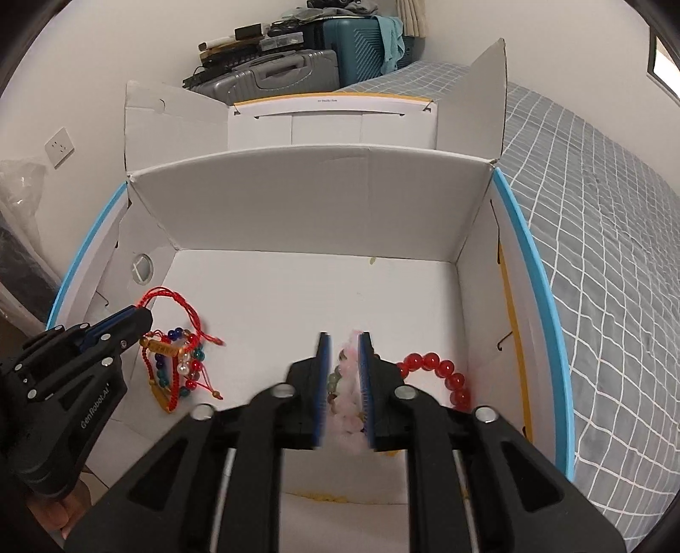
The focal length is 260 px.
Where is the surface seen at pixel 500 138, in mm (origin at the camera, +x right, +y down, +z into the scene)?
(112, -102, 147)

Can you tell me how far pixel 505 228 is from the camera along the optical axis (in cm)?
14.1

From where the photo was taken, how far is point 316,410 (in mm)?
72

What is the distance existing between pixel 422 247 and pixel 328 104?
10.99 inches

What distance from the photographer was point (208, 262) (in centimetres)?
26.7

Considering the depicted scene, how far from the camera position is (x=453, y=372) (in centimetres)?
19.1

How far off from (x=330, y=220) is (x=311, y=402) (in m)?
0.17

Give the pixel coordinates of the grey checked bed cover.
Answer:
[595,213]

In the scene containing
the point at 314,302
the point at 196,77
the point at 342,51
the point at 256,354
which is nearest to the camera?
the point at 256,354

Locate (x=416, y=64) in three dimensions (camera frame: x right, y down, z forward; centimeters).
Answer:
(28.1, -85.8, 77.1)

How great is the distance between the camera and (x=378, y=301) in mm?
232

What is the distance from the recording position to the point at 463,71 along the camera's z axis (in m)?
0.72

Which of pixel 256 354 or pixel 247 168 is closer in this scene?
pixel 247 168

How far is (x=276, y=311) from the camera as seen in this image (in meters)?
0.23

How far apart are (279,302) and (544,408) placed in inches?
8.62

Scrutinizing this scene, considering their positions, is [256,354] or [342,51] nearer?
[256,354]

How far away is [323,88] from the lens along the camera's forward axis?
2.202 feet

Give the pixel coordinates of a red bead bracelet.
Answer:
[442,370]

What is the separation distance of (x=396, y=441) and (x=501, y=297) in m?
0.12

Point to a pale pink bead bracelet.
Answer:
(351, 383)
